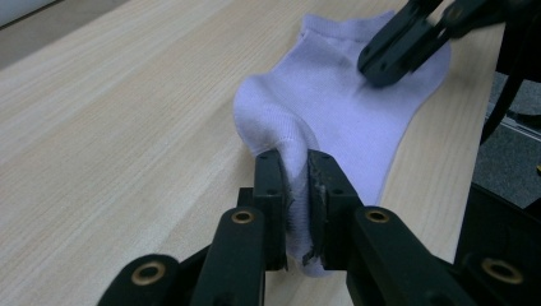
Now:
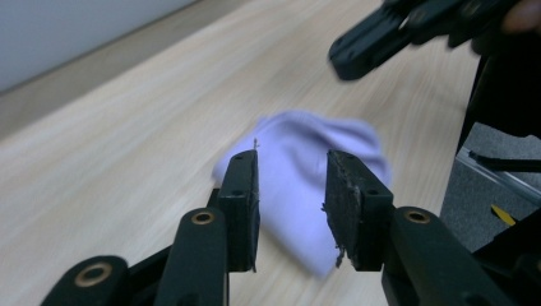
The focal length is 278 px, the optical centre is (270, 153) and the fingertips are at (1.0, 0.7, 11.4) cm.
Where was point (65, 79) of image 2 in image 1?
[33, 28]
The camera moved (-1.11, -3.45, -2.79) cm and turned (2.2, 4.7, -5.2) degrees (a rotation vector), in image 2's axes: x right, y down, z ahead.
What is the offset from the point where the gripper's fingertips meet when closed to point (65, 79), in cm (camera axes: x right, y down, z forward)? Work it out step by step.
Match in image 1: (33, 28)
Lens distortion: small
Corrected for the turn = (33, 28) rotated by (-2.2, -4.7, 5.2) degrees = (9, 9)
Shift in y = 9 - 79 = -70 px
Pixels from centre = 9 - 153 = -144 px
Depth = (focal length * move down - pixels from centre * move ahead) / shift = (278 * (-3.45) - (-144) * (-2.79)) / (-70) = (-959.1 - 401.76) / (-70) = -1360.86 / (-70) = 19.4 cm
Right of the camera: about -14.5 cm
Down from the camera: about -5.2 cm
From the fingertips = (right, down, depth) - fingertips = (-14.5, -5.2, 19.4) - (1.0, 0.7, 11.4) = (-15.5, -5.9, 8.0) cm
Between the fingers? no
